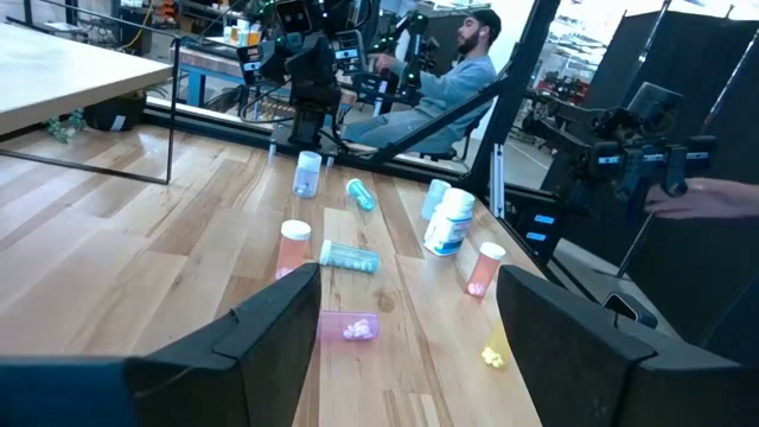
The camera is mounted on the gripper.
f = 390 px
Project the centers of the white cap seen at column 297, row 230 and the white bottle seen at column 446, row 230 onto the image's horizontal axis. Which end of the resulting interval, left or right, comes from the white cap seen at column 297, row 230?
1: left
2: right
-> 1
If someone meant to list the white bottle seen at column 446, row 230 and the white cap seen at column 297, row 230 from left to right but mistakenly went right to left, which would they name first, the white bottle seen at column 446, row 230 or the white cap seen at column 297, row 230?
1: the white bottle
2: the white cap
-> 1
